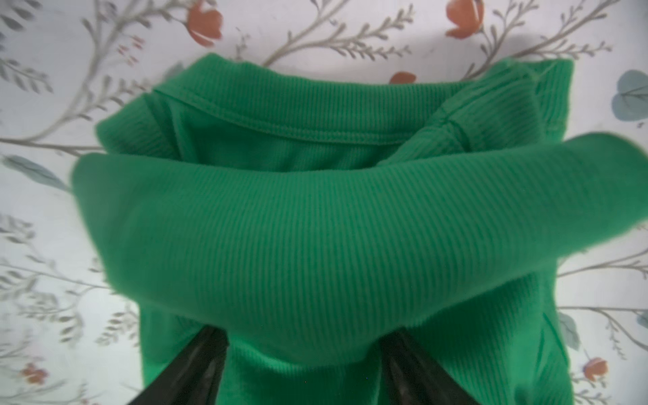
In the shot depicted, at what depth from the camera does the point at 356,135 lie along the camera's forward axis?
0.094 m

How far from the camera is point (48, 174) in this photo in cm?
11.1

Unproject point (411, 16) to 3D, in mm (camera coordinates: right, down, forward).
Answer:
(43, -69, 91)

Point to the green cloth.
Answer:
(315, 227)

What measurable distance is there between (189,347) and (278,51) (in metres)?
0.109

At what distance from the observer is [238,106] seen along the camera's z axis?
0.092 meters

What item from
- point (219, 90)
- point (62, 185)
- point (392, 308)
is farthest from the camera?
point (62, 185)

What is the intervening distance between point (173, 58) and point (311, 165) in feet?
0.242

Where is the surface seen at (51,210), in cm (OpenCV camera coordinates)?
(-12.8, 0.4, 11.4)

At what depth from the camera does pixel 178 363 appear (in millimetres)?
68

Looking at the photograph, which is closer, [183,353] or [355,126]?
[183,353]

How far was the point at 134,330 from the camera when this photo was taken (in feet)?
0.404

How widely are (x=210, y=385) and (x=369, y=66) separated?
0.128 m

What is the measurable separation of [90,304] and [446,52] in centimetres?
20.7

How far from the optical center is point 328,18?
0.093m

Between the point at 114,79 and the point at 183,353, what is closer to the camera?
the point at 183,353

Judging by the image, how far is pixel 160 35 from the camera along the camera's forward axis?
9.7cm

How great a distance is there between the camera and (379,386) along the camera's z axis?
0.086 metres
